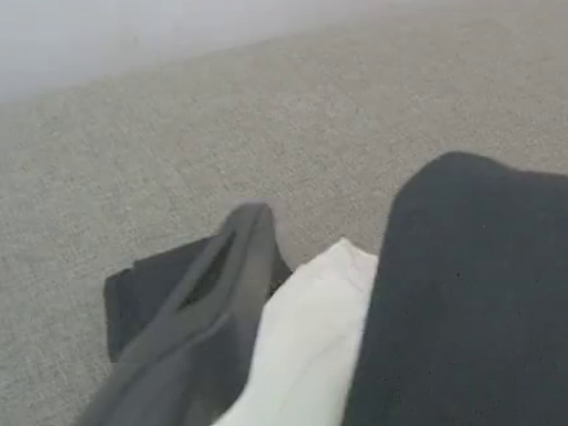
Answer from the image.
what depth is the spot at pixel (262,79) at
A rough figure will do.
~400 mm
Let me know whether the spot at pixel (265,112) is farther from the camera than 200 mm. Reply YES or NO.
YES
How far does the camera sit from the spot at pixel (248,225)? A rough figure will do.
~100 mm
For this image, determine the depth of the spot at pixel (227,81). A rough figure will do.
~395 mm
